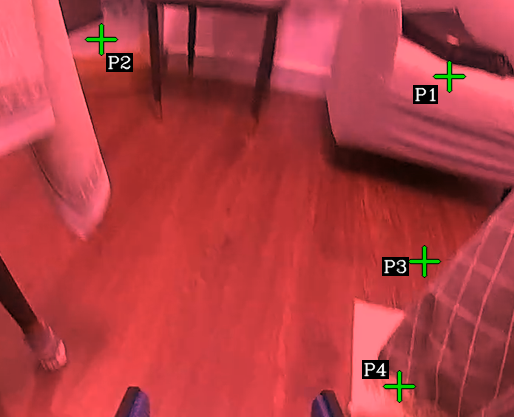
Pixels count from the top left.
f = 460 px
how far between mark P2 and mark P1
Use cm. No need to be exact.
Roughly 181 cm

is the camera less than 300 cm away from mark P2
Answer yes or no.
Yes

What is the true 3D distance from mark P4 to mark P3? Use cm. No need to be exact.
Roughly 61 cm

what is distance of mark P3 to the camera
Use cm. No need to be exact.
Roughly 100 cm

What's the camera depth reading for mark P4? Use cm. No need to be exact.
Roughly 44 cm

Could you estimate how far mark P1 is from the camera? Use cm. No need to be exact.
Roughly 105 cm

